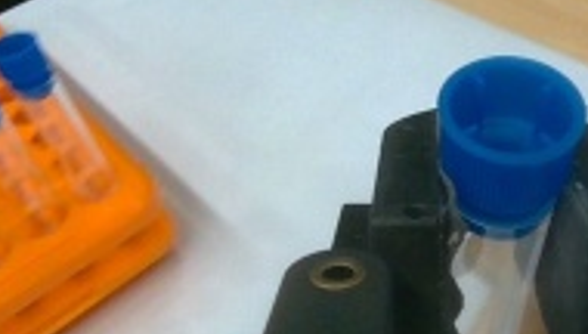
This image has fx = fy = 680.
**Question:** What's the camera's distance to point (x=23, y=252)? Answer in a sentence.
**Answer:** The distance from the camera to point (x=23, y=252) comes out to 10.6 inches.

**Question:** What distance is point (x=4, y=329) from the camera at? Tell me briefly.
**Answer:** Point (x=4, y=329) lies at roughly 10.8 inches from the camera.

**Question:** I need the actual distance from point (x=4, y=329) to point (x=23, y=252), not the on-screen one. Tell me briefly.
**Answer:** The Euclidean distance from point (x=4, y=329) to point (x=23, y=252) measures 1.2 inches.

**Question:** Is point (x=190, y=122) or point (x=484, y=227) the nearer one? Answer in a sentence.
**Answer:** Of point (x=190, y=122) and point (x=484, y=227), the one in front from the camera's view is point (x=484, y=227).

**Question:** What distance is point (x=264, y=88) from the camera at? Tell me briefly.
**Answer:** The camera sees point (x=264, y=88) at a depth of 15.2 inches.

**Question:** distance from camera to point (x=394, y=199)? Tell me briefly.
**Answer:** Point (x=394, y=199) has a depth from the camera of 2.6 inches.

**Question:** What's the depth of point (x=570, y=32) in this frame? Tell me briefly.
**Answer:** Point (x=570, y=32) lies at roughly 15.6 inches from the camera.

